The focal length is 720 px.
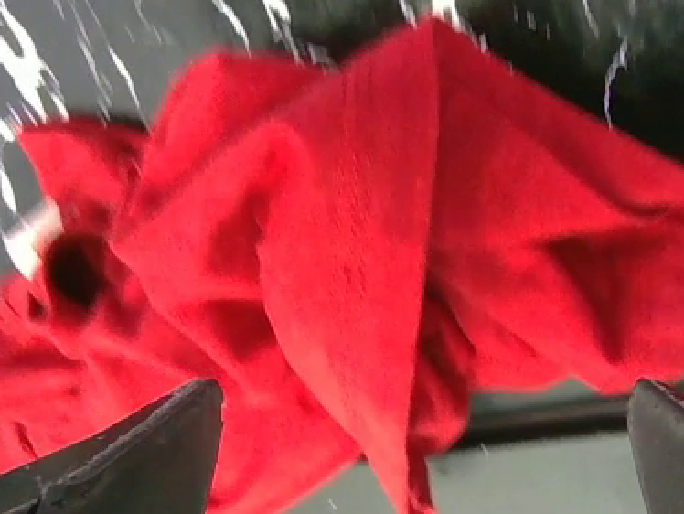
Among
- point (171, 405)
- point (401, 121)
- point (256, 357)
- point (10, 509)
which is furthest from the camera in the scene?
point (256, 357)

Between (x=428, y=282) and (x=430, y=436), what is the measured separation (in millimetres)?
57

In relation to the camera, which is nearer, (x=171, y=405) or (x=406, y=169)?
(x=171, y=405)

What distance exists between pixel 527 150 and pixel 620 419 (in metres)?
0.12

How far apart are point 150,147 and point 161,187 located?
0.03 meters

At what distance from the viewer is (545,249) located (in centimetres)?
21.3

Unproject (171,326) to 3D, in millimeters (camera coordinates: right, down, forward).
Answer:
(-56, 23, 244)

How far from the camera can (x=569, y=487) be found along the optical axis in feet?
0.89

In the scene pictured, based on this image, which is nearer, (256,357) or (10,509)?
(10,509)

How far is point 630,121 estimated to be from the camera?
21.3 centimetres

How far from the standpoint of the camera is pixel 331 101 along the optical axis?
0.18m

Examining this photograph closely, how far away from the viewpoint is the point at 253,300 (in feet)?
0.74

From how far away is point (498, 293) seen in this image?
0.22m

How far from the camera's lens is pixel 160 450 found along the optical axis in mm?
119

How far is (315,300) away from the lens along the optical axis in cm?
20.0

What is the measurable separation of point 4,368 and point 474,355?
20.0cm

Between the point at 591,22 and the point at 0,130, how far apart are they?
0.26 m

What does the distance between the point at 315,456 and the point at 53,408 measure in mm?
120

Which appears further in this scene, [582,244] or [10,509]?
[582,244]

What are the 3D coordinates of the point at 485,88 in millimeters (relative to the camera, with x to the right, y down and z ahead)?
(41, -48, 204)

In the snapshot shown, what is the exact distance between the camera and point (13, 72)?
327mm

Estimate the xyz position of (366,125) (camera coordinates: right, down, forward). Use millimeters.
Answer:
(7, -32, 180)

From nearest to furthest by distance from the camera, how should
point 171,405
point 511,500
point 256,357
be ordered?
point 171,405, point 256,357, point 511,500
